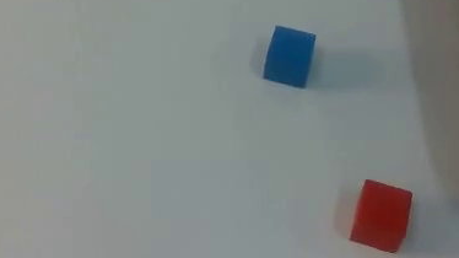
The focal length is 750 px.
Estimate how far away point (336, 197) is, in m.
0.474
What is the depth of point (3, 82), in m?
0.503
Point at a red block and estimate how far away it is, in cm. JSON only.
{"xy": [383, 205], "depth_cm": 44.3}
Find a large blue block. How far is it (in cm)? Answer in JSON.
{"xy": [291, 52], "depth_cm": 50.1}
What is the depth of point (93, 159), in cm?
47.6
